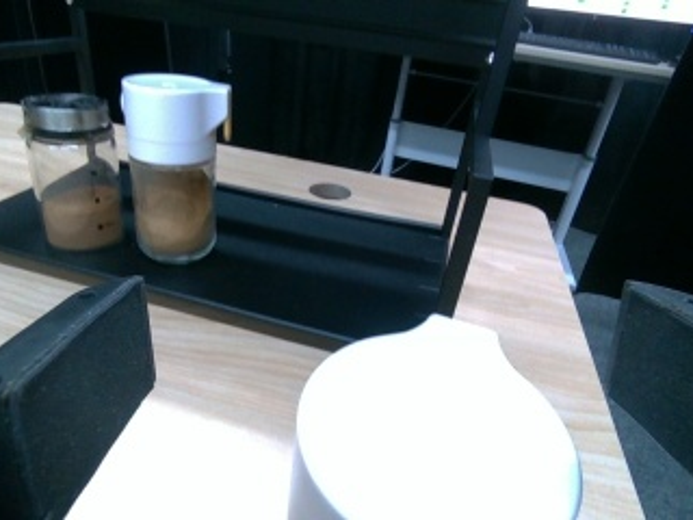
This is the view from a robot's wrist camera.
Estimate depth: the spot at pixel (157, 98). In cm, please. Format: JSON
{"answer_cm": 27.0}

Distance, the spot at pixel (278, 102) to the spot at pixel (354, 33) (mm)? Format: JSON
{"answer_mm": 1976}

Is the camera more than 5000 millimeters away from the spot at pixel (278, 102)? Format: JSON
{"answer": false}

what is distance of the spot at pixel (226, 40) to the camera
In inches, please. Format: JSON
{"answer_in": 59.6}

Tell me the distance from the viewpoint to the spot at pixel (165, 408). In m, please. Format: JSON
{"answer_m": 0.228}

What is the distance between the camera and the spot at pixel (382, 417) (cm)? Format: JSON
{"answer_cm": 8.7}

